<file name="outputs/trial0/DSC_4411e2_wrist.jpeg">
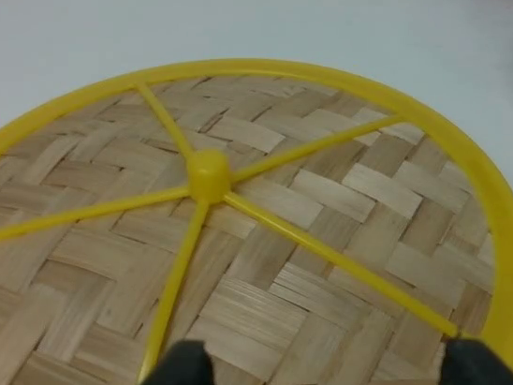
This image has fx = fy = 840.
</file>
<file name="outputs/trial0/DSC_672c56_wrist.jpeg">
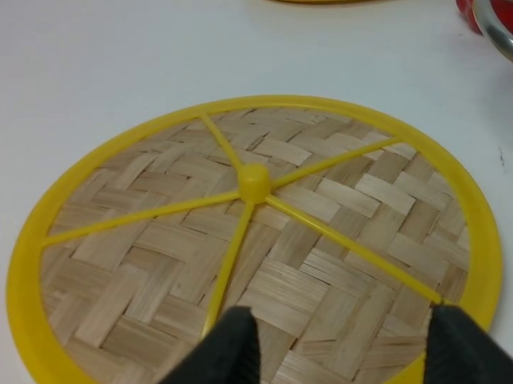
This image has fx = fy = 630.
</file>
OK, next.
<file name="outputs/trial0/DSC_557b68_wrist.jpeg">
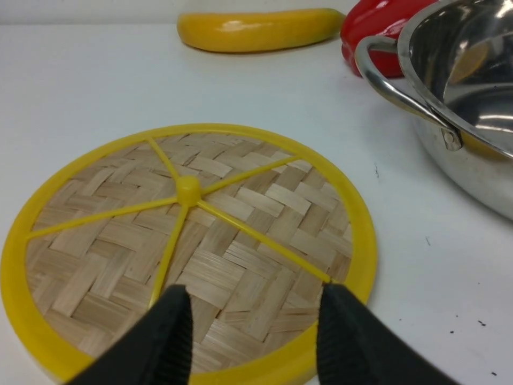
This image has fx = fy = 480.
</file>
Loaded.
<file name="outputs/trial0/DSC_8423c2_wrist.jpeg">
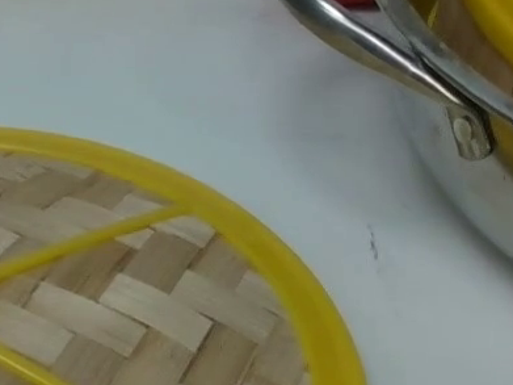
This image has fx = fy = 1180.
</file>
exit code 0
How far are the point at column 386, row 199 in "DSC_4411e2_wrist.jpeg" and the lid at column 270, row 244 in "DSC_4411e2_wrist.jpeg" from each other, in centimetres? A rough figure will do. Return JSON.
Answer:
{"result_cm": 5}
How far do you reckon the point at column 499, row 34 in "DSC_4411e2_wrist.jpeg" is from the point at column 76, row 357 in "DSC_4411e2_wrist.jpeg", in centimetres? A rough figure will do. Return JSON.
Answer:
{"result_cm": 26}
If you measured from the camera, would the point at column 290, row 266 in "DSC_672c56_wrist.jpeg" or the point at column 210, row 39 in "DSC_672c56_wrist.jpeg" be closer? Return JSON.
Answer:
{"result": "point at column 290, row 266 in \"DSC_672c56_wrist.jpeg\""}
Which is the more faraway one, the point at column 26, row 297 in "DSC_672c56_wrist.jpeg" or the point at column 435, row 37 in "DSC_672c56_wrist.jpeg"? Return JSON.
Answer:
{"result": "point at column 435, row 37 in \"DSC_672c56_wrist.jpeg\""}
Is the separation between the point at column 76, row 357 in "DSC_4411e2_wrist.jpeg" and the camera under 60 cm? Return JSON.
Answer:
{"result": true}
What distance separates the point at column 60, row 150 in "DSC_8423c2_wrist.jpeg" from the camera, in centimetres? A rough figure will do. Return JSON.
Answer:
{"result_cm": 36}
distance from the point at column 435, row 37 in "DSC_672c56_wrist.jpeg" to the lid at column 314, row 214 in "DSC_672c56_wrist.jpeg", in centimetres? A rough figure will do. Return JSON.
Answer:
{"result_cm": 22}
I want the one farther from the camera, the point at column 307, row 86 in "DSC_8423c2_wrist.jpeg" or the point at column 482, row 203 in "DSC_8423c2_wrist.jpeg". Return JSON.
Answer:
{"result": "point at column 307, row 86 in \"DSC_8423c2_wrist.jpeg\""}
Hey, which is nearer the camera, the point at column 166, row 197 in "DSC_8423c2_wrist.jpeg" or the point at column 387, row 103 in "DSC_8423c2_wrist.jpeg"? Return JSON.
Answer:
{"result": "point at column 166, row 197 in \"DSC_8423c2_wrist.jpeg\""}
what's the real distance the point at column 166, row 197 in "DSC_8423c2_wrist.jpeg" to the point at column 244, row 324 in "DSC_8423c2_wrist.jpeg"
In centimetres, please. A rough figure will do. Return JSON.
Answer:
{"result_cm": 6}
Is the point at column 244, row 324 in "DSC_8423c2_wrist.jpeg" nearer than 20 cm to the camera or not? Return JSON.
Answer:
{"result": false}
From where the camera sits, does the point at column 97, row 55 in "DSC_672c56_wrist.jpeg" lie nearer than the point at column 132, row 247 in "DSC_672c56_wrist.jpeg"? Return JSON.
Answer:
{"result": false}
